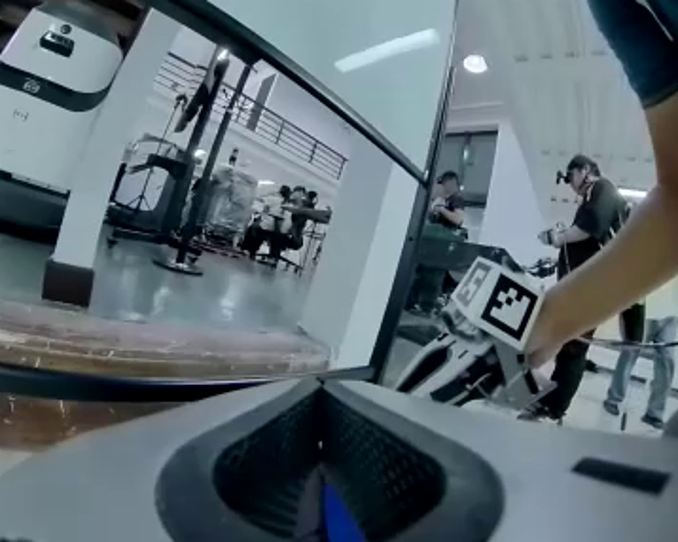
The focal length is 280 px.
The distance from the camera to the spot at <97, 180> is 545mm.
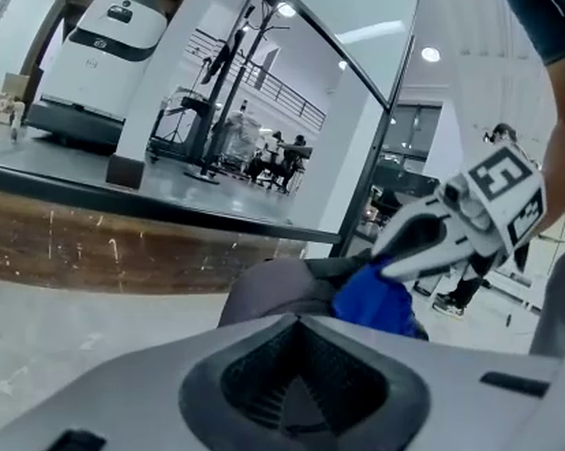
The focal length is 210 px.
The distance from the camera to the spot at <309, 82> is 4689mm.
